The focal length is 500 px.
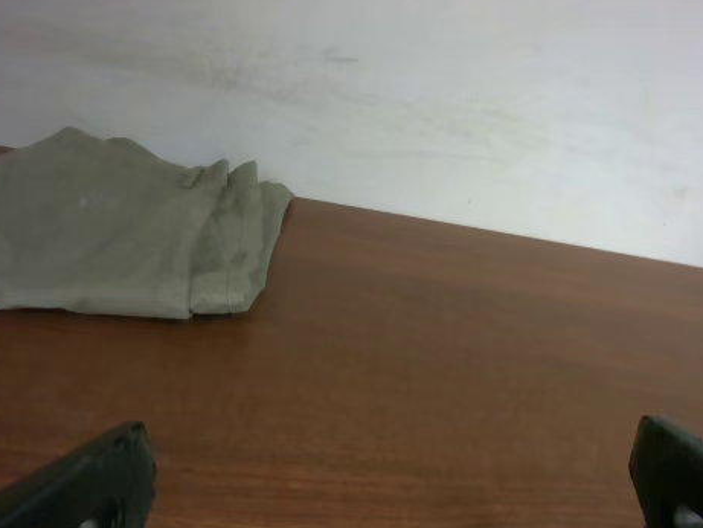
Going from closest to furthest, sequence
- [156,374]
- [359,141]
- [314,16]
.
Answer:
[156,374], [314,16], [359,141]

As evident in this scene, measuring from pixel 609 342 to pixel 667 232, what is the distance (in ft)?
0.911

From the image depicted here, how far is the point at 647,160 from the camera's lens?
58.8 cm

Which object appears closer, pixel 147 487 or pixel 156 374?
pixel 147 487

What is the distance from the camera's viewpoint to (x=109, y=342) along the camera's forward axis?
0.359 meters

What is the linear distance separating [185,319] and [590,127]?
49.9cm

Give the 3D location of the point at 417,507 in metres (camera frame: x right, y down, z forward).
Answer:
(0.038, 0.139, 0.278)

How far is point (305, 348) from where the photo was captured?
0.385 m

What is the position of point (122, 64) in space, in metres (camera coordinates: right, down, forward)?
(-0.254, -0.223, 0.578)

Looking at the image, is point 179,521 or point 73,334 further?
point 73,334

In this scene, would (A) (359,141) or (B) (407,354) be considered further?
(A) (359,141)

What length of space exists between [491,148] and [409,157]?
10.1 cm

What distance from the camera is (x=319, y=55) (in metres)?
0.559

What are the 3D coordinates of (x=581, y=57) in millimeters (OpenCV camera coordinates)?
(261, -234, 538)

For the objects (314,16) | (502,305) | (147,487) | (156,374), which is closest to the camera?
(147,487)

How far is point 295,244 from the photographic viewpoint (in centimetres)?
52.4

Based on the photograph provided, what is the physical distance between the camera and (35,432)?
0.288m

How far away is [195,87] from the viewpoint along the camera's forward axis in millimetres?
585

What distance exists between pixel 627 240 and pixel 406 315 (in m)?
0.387

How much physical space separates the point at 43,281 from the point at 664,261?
71.0 cm

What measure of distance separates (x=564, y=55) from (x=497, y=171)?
149 mm

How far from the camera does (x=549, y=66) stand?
54.5cm

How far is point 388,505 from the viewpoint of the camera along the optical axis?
0.906ft
